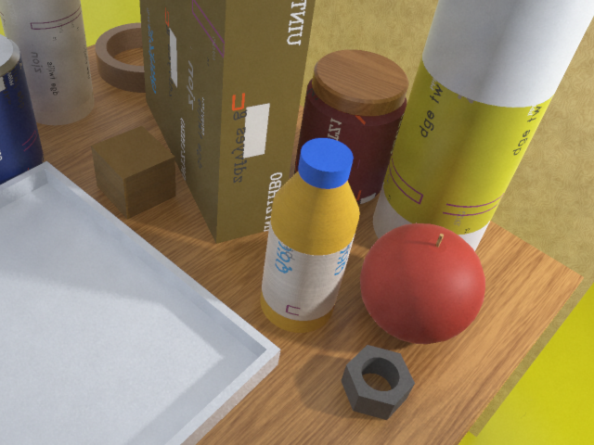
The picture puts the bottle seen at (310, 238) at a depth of 36.1 cm.
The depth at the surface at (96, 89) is 60.2 cm.
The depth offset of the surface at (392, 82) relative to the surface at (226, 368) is 6.9 cm.
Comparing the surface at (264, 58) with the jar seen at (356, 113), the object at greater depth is the jar seen at (356, 113).
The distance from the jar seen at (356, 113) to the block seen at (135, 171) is 17.4 cm.
